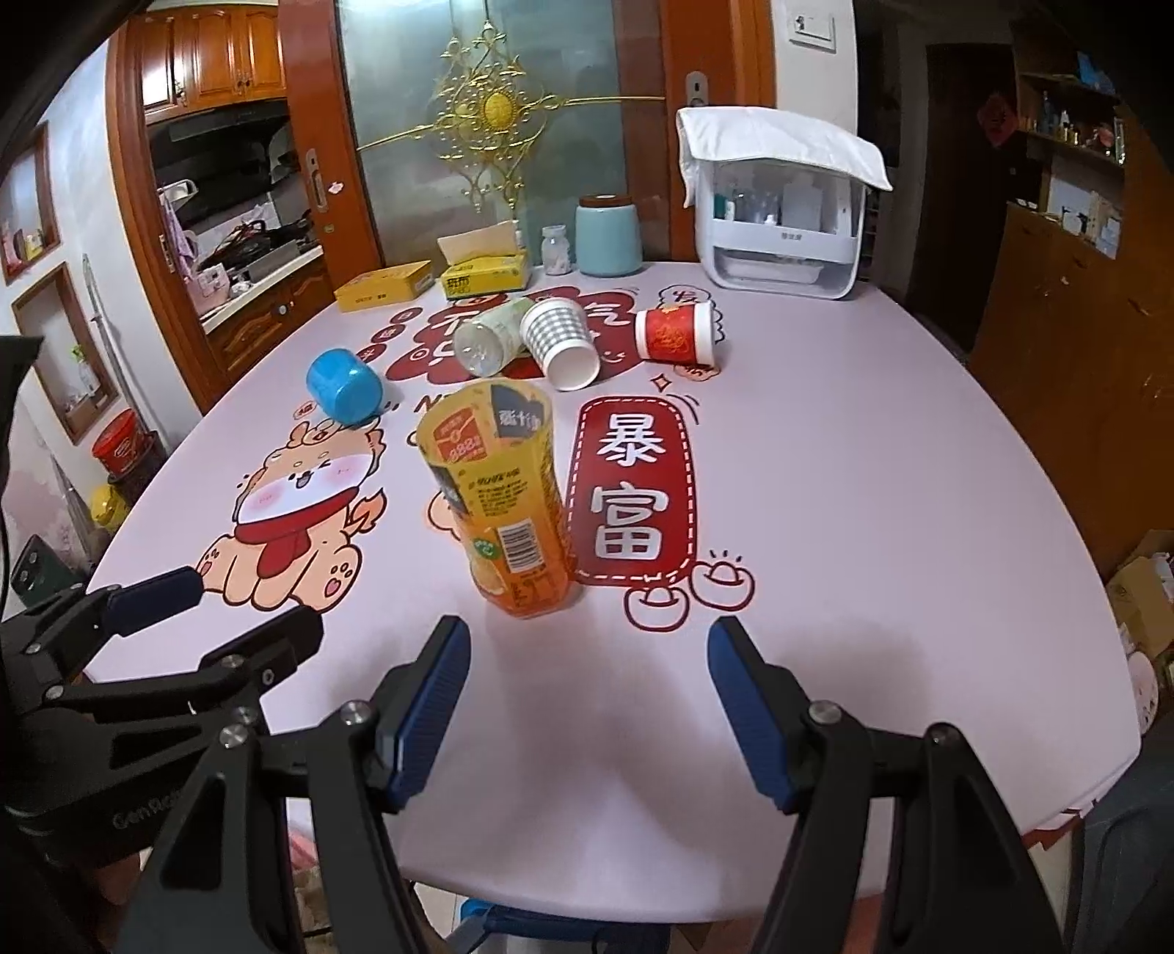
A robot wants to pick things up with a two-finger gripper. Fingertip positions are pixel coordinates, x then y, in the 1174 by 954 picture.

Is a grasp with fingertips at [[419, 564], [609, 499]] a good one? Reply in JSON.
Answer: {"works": false, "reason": "slips"}

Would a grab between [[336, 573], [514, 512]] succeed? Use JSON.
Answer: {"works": false, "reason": "finger_hits_object"}

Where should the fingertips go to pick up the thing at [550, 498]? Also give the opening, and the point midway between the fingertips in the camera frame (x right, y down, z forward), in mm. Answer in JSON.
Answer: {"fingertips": [[414, 492], [580, 444]], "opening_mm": 85, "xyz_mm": [-44, -18, 214]}

